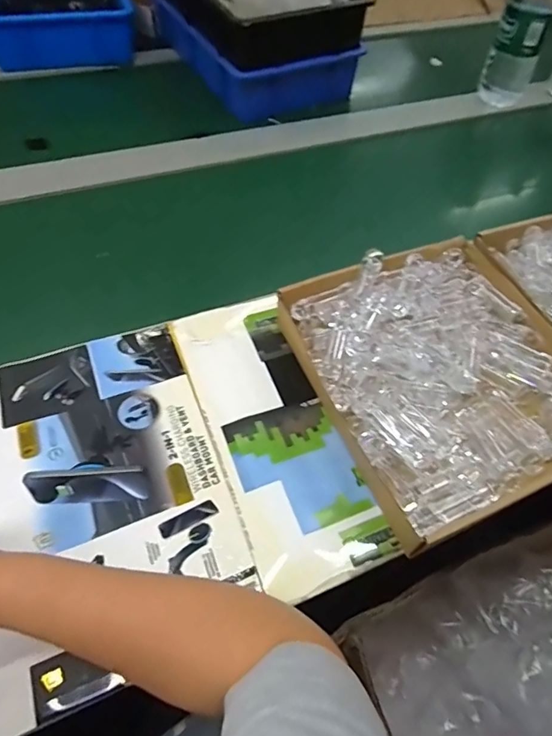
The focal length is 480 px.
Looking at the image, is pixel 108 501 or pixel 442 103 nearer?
pixel 108 501

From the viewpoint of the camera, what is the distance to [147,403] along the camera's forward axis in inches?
20.35

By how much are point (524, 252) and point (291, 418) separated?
1.260 feet

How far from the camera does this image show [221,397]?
1.705 ft

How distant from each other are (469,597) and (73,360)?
64.3cm

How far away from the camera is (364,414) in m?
0.478

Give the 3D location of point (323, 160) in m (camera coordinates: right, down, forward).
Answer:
(0.086, -0.369, 0.846)

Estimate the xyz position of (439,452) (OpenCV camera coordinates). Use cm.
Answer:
(16.0, 8.3, 45.8)

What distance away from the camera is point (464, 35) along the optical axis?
1.150 metres

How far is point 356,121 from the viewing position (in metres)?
0.862

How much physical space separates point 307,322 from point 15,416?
0.322 metres

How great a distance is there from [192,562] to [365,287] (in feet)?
1.119

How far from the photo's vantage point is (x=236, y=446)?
48.7 cm

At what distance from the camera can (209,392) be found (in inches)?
20.61

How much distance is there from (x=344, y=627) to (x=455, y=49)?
1.319 m

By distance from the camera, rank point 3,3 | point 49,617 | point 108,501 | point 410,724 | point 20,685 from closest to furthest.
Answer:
1. point 49,617
2. point 20,685
3. point 108,501
4. point 410,724
5. point 3,3

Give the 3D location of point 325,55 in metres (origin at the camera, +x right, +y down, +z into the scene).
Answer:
(0.089, -0.546, 0.827)

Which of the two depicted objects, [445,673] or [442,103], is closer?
[445,673]

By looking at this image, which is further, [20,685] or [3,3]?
[3,3]

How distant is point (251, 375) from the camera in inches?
21.20

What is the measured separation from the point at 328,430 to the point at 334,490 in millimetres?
66

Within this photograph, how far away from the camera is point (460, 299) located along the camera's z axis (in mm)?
557

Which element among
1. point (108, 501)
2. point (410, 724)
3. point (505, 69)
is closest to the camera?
point (108, 501)
